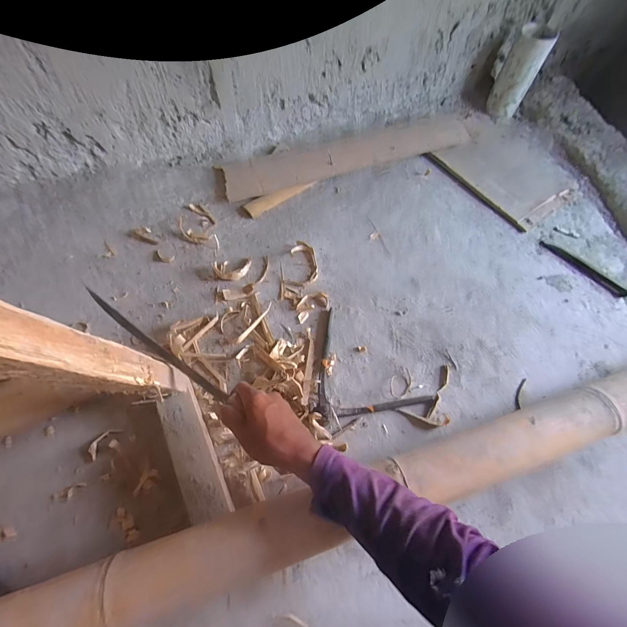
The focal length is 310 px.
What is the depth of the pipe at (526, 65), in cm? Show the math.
Endpoints: (547, 24), (492, 118)
Actual size ≈ 30.0 cm
Size in pixels = √((547 - 492)² + (118 - 24)²) = 109 px
Depth = focal length · actual size / size in pixels = 310 · 30.0 / 109 = 85.3 cm
